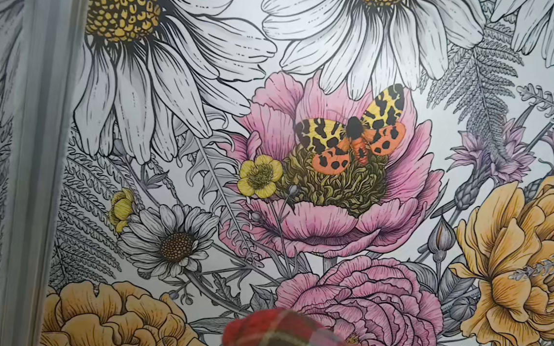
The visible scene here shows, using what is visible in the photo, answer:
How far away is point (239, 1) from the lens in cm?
39.6

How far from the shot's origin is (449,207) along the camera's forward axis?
0.496 m

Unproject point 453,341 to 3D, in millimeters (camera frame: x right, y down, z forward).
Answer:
(329, 294, 571)

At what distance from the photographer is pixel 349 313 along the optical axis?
534 millimetres

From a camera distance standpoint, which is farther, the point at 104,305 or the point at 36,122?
the point at 104,305

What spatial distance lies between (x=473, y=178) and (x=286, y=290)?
333 millimetres

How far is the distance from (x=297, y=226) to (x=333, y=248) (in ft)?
0.224

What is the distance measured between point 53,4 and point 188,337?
1.447 feet

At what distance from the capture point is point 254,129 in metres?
0.438

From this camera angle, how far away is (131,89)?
41.1cm

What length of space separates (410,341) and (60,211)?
0.589 m

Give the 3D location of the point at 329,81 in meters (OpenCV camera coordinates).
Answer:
(0.069, -0.109, 0.430)

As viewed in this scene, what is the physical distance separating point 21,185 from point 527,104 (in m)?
0.666

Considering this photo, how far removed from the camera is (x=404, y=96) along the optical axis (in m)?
0.444

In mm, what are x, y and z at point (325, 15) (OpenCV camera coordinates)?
(60, -177, 407)

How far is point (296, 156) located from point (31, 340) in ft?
1.475

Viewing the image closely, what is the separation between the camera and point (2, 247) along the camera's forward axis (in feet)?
1.317

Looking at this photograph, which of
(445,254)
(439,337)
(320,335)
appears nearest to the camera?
(320,335)

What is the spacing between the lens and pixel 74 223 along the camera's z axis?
452 millimetres

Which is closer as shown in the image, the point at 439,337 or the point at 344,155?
the point at 344,155

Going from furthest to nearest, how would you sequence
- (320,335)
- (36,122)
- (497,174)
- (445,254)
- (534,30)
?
(445,254), (497,174), (534,30), (36,122), (320,335)

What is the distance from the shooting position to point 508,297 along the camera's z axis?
21.83 inches

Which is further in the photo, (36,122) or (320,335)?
(36,122)
